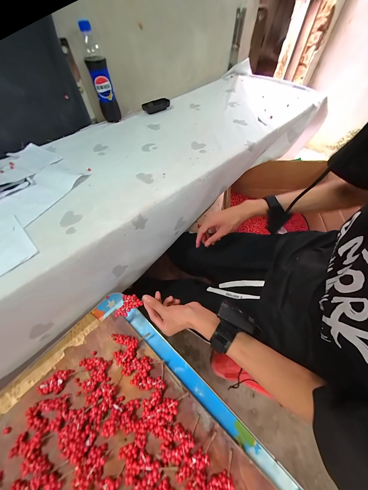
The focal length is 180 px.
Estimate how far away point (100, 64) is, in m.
0.55
